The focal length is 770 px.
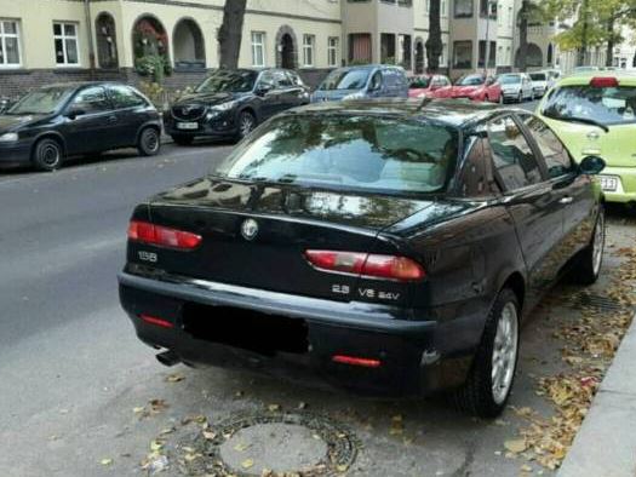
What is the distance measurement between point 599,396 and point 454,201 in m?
1.28

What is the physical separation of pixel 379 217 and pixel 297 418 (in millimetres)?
1164

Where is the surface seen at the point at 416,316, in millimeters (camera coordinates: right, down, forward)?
(408, 325, 3190)

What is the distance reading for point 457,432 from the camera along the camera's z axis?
372 centimetres

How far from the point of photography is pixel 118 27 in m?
25.9

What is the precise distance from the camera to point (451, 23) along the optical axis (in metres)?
51.7

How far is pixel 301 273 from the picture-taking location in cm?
330

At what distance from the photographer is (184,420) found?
3.84 meters

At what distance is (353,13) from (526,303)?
122 ft

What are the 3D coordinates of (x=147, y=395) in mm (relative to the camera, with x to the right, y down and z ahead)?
(-921, 846, 4155)

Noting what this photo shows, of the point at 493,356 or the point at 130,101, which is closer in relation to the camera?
the point at 493,356

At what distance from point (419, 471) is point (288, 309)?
3.01 ft

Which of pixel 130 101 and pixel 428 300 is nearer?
pixel 428 300

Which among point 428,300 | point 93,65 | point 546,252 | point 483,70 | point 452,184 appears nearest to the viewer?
point 428,300

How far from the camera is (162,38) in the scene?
2807 centimetres

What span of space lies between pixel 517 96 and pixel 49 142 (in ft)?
105

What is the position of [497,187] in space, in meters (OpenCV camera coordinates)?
(0.95, -0.27, 4.08)

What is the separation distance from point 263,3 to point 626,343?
31121 mm

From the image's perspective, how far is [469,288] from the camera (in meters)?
3.42

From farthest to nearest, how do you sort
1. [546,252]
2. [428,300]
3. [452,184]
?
[546,252]
[452,184]
[428,300]

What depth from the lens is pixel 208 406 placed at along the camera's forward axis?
401 centimetres

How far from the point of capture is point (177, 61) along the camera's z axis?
29.6 metres

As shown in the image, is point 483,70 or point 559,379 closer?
point 559,379
